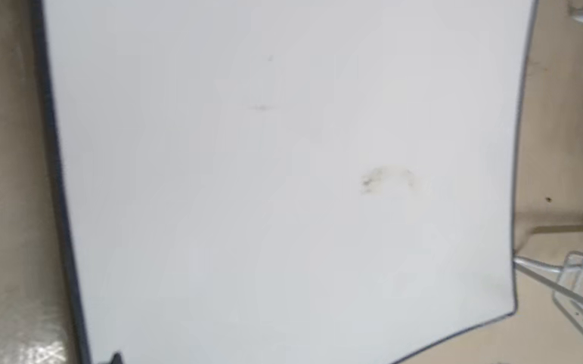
- closer one (the spot at pixel (35, 296), the spot at pixel (578, 239)): The spot at pixel (35, 296)
- est. distance the spot at pixel (277, 29) to the spot at pixel (35, 296): 5 in
- foreground pick, the spot at pixel (277, 29) vs the spot at pixel (542, 361): The spot at pixel (277, 29)
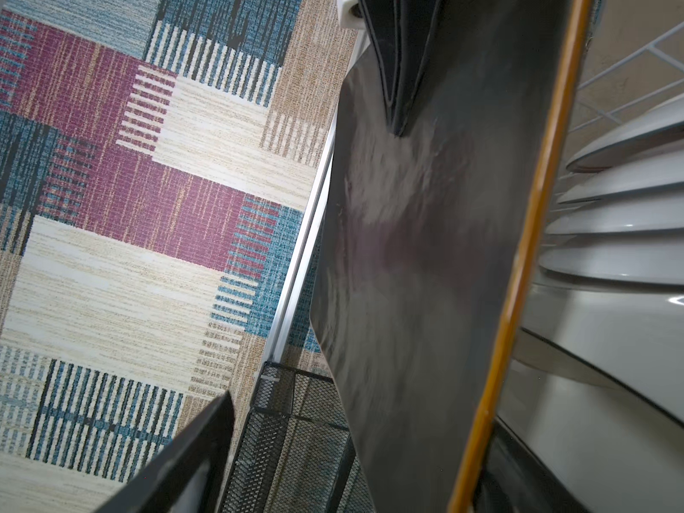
- closer one (the spot at pixel (539, 112), the spot at pixel (66, 325)): The spot at pixel (539, 112)
- est. distance the spot at pixel (351, 192) to the spot at pixel (66, 325): 21 in
- foreground pick, the spot at pixel (236, 343) vs the spot at pixel (629, 496): The spot at pixel (629, 496)
